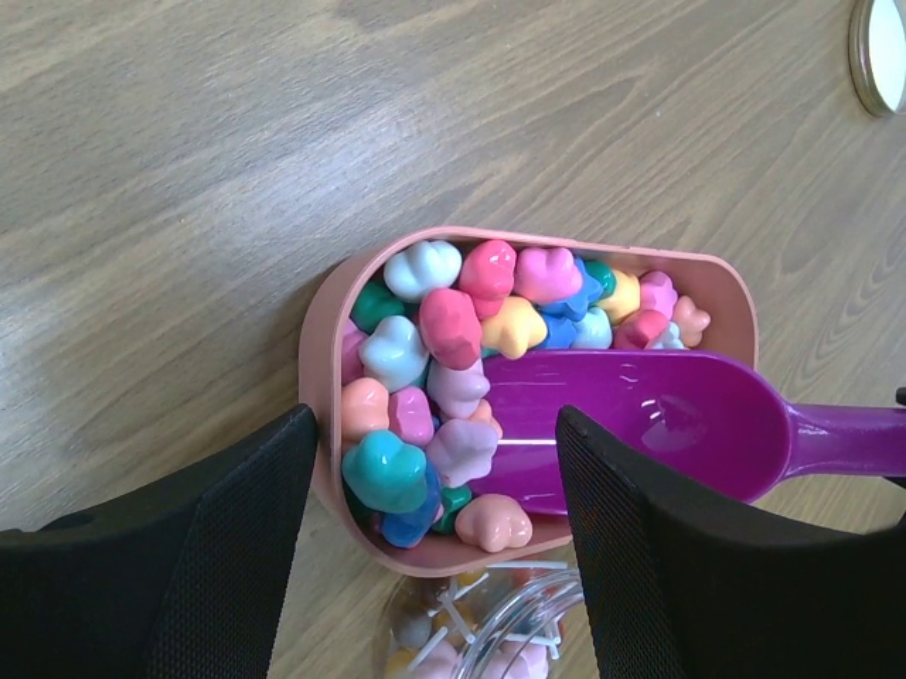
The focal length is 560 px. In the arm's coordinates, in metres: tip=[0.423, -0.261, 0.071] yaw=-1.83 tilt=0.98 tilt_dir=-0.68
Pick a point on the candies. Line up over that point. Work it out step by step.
Candies: pixel (453, 333)
Where the gripper would land: (414, 411)
Offset right in the image ≈ 0.006 m
Offset up in the image ≈ 0.022 m
Image right, in the arm's axes = (cos(yaw), sin(yaw)) = (cos(-1.83), sin(-1.83)) = (-0.256, -0.967)
Image up, in the arm's axes = (-sin(yaw), cos(yaw)) = (0.967, -0.256)
Move = offset right * image right + offset up * image up = 0.006 * (-0.256, -0.967) + 0.022 * (0.967, -0.256) = (0.020, -0.011) m
Goal = tip + move = (0.423, -0.261) + (0.020, -0.011) = (0.443, -0.272) m
Length of the move = sqrt(0.020^2 + (-0.011)^2) = 0.023 m
Lined up to begin with (within 0.02 m)? 0.023 >= 0.02, so no
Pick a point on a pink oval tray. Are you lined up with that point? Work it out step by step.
Pink oval tray: pixel (319, 324)
Where the gripper would land: (414, 411)
Offset right in the image ≈ -0.024 m
Offset up in the image ≈ 0.025 m
Image right, in the arm's axes = (cos(yaw), sin(yaw)) = (cos(-1.83), sin(-1.83)) = (-0.256, -0.967)
Image up, in the arm's axes = (-sin(yaw), cos(yaw)) = (0.967, -0.256)
Move = offset right * image right + offset up * image up = -0.024 * (-0.256, -0.967) + 0.025 * (0.967, -0.256) = (0.030, 0.017) m
Goal = tip + move = (0.423, -0.261) + (0.030, 0.017) = (0.453, -0.244) m
Length of the move = sqrt(0.030^2 + 0.017^2) = 0.034 m
Lined up (within 0.02 m)? 0.034 >= 0.02, so no
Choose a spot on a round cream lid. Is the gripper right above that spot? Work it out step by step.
Round cream lid: pixel (881, 55)
Where the gripper would land: (414, 411)
Offset right in the image ≈ 0.349 m
Offset up in the image ≈ 0.203 m
Image right, in the arm's axes = (cos(yaw), sin(yaw)) = (cos(-1.83), sin(-1.83)) = (-0.256, -0.967)
Image up, in the arm's axes = (-sin(yaw), cos(yaw)) = (0.967, -0.256)
Move = offset right * image right + offset up * image up = 0.349 * (-0.256, -0.967) + 0.203 * (0.967, -0.256) = (0.107, -0.389) m
Goal = tip + move = (0.423, -0.261) + (0.107, -0.389) = (0.530, -0.650) m
Length of the move = sqrt(0.107^2 + (-0.389)^2) = 0.403 m
Lined up (within 0.02 m)? 0.403 >= 0.02, so no
